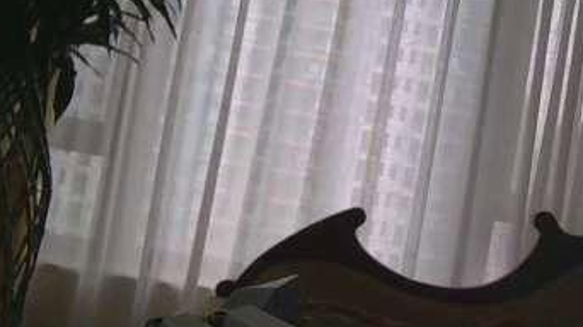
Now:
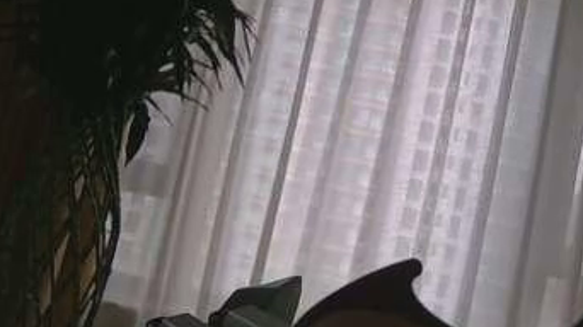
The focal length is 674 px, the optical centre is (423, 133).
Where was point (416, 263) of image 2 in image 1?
[360, 212]
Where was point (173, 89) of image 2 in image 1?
[99, 42]
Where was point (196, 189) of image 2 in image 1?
[134, 146]
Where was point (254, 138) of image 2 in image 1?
[195, 92]
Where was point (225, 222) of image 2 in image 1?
[166, 178]
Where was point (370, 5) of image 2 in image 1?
out of view
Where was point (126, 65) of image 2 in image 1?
[48, 17]
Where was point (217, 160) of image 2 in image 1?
[154, 116]
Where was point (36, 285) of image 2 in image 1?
out of view
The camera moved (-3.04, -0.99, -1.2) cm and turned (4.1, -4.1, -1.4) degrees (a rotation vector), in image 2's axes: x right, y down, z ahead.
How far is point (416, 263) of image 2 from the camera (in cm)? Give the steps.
Same point in image 1: (360, 212)
Lens distortion: small
With the camera's turn undone = (360, 212) rotated by (-4.1, 4.1, 1.4) degrees = (405, 260)
Disparity in x = 405 − 416 = -11 px
Pixels from centre = 405 − 423 = -18 px
Depth = (focal length × move right − pixels from centre × move ahead) ÷ disparity = (674 × (-3.04) − (-18) × (-1.2)) ÷ (-11) = (-2048.96 − 21.6) ÷ (-11) = -2070.56 ÷ (-11) = 188.2 cm
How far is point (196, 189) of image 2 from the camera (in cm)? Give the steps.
Same point in image 1: (134, 146)
Lens distortion: small
With the camera's turn undone = (134, 146) rotated by (-4.1, 4.1, 1.4) degrees = (188, 187)
Disparity in x = 188 − 196 = -8 px, too small to triangulate
Estimated depth ≈ 251.3 cm
